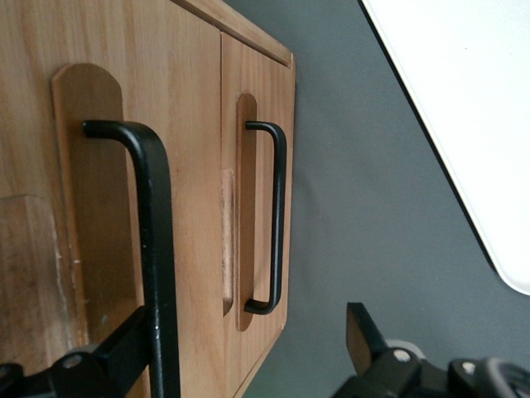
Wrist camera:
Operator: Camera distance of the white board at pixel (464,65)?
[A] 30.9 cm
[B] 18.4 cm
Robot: A
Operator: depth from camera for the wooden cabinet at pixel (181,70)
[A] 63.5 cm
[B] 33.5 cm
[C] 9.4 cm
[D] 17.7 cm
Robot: D
